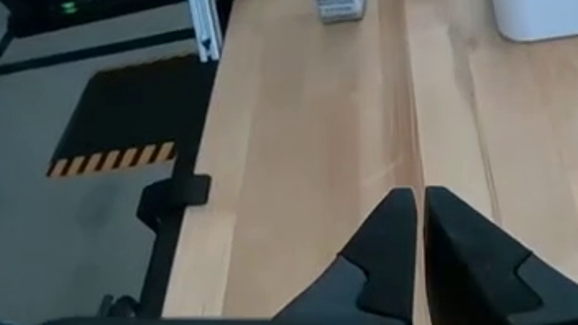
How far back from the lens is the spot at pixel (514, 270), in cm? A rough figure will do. About 7 cm.
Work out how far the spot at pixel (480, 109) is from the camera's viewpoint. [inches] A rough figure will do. Roughly 15 in.
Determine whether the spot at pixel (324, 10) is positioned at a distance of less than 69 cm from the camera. yes
